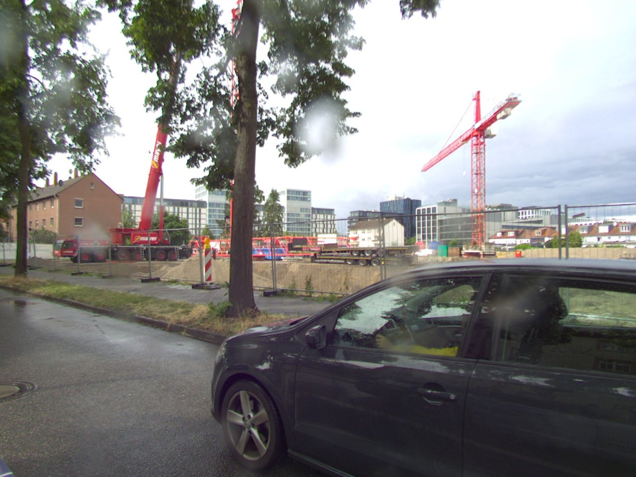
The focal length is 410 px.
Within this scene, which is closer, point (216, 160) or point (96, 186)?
point (216, 160)

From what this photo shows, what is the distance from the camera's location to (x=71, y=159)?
706 inches

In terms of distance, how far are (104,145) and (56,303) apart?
925cm

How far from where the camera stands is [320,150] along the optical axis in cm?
895

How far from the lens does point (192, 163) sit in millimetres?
8801

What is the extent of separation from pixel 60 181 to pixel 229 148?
2553 inches

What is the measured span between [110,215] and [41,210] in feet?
35.7

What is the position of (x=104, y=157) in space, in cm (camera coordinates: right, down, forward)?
(-970, -356, 1787)

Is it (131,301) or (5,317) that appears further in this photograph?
(131,301)

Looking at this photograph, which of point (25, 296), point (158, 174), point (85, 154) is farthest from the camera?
point (158, 174)

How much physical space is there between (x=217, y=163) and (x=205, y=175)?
1.47 ft

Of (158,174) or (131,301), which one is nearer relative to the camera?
(131,301)

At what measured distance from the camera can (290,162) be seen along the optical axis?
983 cm

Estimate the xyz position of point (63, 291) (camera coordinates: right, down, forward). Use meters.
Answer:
(-8.02, 1.63, 12.35)

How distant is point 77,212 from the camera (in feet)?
194

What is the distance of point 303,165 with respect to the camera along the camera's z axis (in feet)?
30.5

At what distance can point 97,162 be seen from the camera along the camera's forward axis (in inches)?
740

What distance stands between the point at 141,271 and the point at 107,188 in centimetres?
2905

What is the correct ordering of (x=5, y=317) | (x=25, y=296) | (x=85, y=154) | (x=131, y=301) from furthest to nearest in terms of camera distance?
(x=85, y=154)
(x=25, y=296)
(x=131, y=301)
(x=5, y=317)

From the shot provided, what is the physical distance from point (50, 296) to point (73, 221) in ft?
182

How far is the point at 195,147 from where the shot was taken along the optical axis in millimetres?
8832

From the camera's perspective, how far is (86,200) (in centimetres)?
6033

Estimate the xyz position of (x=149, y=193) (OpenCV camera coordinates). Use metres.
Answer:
(-21.33, -5.46, 50.03)
